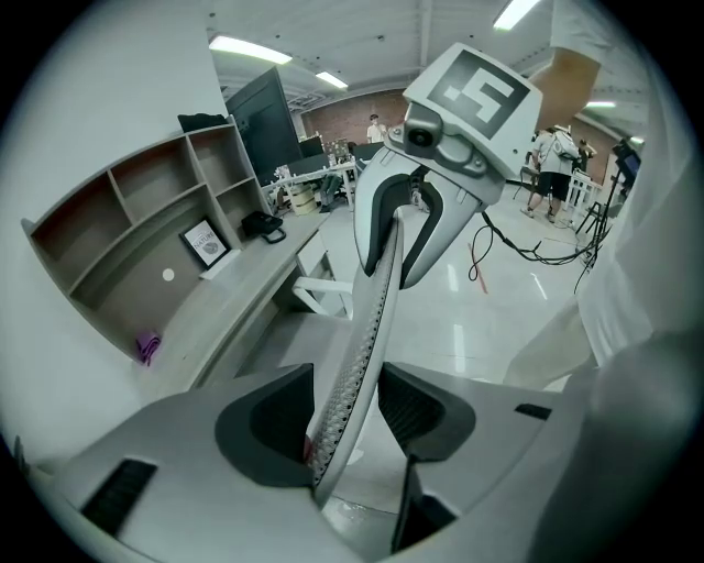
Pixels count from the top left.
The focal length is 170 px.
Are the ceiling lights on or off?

They are on.

Ranking the point at (337, 250) and the point near (362, 331) by distance from the camera, which comes out farther?

The point at (337, 250).

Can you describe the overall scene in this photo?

A robotic gripper is in a bright indoor workspace with a glossy pale floor and ceiling strip lights. A desk with a cubby hutch stands against the wall on the left. People and equipment can be seen in the background.

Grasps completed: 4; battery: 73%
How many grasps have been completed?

4 grasps

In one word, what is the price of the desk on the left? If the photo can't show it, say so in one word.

Unknown

